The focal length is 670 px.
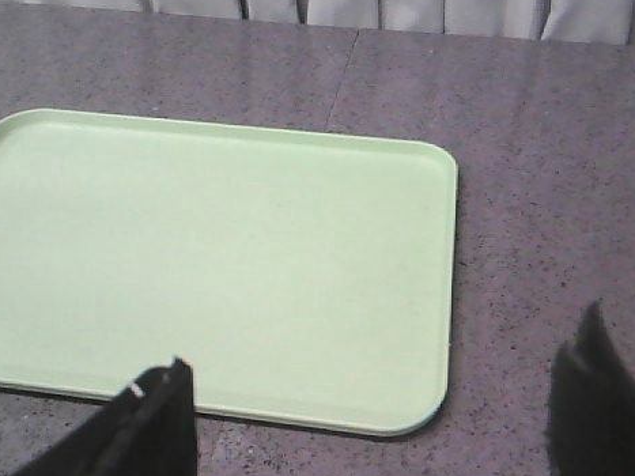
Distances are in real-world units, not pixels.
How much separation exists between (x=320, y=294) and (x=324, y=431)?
0.10m

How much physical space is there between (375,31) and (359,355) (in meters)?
0.45

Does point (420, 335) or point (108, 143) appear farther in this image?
point (108, 143)

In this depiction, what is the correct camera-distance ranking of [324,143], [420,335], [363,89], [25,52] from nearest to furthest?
[420,335] < [324,143] < [363,89] < [25,52]

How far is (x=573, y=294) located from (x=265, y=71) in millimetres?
376

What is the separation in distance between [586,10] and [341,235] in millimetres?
416

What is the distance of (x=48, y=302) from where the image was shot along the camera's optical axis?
42.4 cm

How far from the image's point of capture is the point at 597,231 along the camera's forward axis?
0.47 metres

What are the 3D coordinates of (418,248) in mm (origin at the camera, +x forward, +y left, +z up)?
(453, -69, -7)

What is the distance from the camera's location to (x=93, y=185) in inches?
20.15

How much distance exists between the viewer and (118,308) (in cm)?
41.7

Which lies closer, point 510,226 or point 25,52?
point 510,226

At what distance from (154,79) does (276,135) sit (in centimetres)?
17.3

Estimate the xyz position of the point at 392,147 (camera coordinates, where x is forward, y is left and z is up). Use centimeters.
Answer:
(53.4, -6.0, 7.3)

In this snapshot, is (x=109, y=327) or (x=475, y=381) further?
(x=109, y=327)

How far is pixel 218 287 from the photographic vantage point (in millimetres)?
428

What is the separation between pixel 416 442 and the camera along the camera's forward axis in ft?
1.15

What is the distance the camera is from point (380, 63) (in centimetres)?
66.7

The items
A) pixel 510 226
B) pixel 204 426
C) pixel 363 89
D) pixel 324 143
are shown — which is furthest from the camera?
pixel 363 89

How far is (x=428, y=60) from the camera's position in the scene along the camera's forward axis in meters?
0.67

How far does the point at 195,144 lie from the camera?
549 mm

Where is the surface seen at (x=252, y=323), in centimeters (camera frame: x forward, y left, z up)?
(40.7, 3.9, -5.1)

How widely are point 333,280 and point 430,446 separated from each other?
12.6 centimetres
